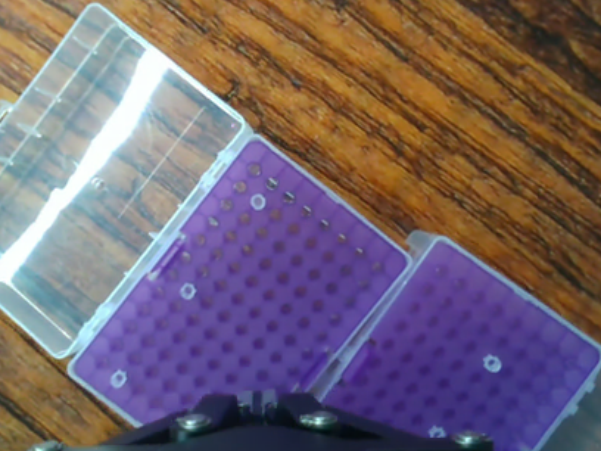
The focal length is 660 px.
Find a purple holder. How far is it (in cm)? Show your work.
Position in the image: (261, 289)
Opposite edges: (165, 253), (317, 375)
Size in pixels = sqrt((317 - 165)^2 + (375 - 253)^2) = 195 px
True size: about 7.6 cm
Distance = focal length * true size / size in pixels = 660 * 7.6 / 195 = 25.7 cm
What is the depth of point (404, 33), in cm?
29.7
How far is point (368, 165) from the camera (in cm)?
30.1
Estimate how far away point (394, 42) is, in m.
0.298
